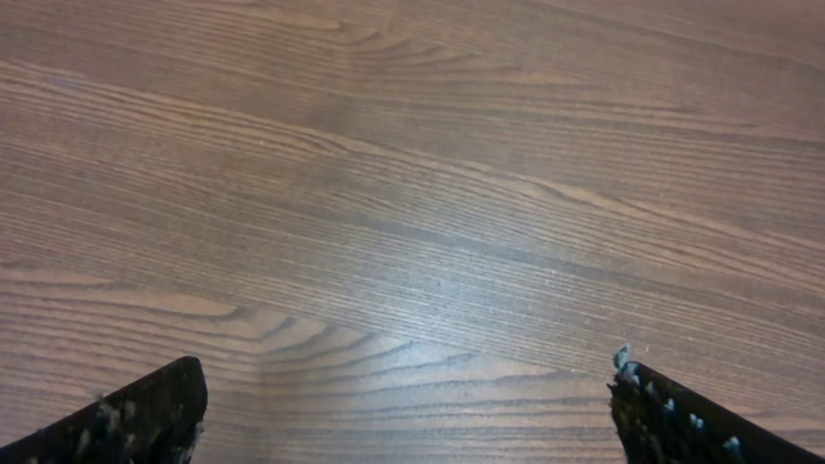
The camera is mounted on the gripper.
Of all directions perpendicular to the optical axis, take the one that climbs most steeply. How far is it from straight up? 71°
